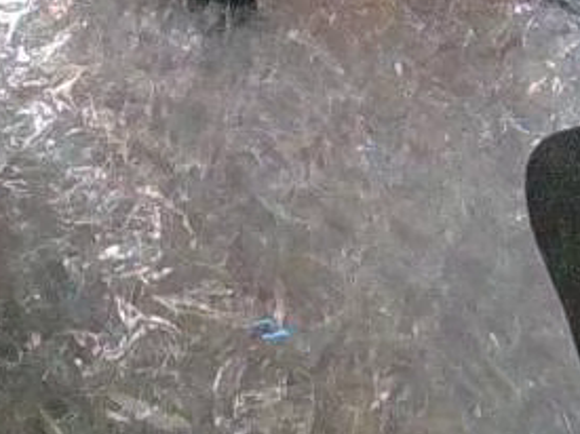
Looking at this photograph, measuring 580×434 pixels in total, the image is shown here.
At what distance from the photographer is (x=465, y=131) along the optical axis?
0.433ft

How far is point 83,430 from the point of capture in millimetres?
90

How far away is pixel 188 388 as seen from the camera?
9.6 cm

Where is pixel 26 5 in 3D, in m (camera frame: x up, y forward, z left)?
(0.031, 0.118, 0.039)

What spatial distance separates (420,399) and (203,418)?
0.027m

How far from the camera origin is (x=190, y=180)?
0.110 meters

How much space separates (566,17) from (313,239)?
0.071 m

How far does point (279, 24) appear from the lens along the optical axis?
5.33 inches

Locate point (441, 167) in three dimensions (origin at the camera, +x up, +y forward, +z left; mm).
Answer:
(8, 127, -22)

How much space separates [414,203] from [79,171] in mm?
47

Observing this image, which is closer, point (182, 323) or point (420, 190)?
point (182, 323)

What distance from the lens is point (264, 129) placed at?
11.9cm

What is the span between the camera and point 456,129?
13.2 cm

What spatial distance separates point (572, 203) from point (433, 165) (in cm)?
3.6

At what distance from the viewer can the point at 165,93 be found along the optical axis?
11.6 cm

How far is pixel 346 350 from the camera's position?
0.105 metres

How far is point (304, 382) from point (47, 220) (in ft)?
0.118

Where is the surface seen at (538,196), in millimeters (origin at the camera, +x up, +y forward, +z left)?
(2, 97, -28)
